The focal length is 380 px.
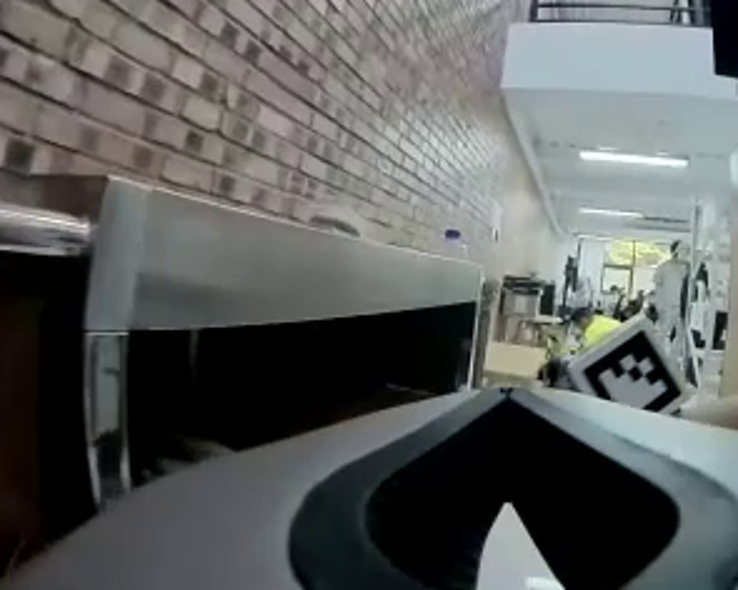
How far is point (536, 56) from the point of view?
2.058 m

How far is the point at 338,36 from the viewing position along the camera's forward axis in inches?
36.91

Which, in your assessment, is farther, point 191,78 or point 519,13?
point 519,13

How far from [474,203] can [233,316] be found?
85.06 inches

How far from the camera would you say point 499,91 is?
7.437 feet

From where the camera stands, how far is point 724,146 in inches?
76.35

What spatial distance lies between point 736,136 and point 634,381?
10.189 ft

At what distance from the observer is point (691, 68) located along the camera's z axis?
57.85 inches

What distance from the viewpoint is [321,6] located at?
84.7 cm

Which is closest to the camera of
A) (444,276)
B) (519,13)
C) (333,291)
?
(333,291)

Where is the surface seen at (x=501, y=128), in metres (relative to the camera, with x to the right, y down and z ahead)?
(0.935, -1.222, 2.467)

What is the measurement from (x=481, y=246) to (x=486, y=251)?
138mm

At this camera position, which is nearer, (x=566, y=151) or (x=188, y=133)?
(x=188, y=133)

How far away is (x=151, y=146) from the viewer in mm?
646

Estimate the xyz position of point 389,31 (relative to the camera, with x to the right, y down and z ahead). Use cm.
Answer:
(1.7, -89.3, 111.2)

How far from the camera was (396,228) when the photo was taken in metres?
1.475

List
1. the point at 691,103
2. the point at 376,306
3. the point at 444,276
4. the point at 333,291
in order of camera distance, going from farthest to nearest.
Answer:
the point at 691,103
the point at 444,276
the point at 376,306
the point at 333,291

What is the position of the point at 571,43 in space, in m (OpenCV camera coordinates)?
(1.295, -1.700, 1.913)

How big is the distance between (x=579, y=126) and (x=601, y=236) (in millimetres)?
1533

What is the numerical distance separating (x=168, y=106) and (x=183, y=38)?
5.11 inches

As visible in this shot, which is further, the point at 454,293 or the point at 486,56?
the point at 486,56

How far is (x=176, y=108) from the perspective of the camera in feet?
2.168

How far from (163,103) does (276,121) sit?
28.7cm
